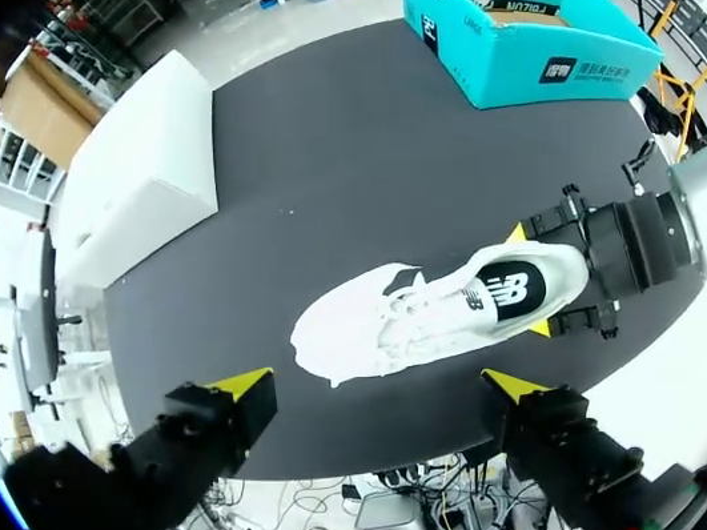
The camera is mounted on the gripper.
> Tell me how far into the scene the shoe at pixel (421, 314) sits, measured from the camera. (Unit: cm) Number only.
22.4
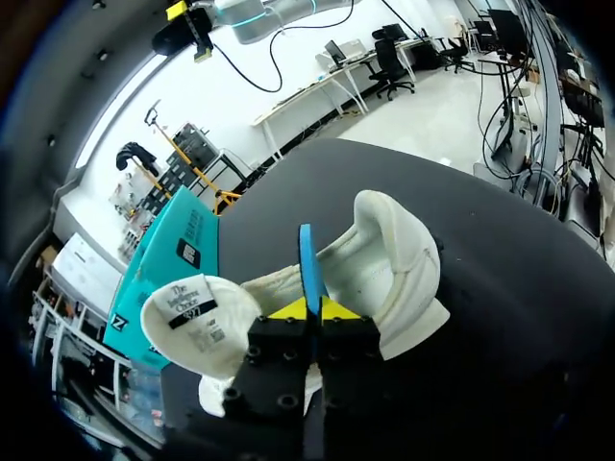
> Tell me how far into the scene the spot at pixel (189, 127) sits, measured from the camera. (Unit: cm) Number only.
201.1
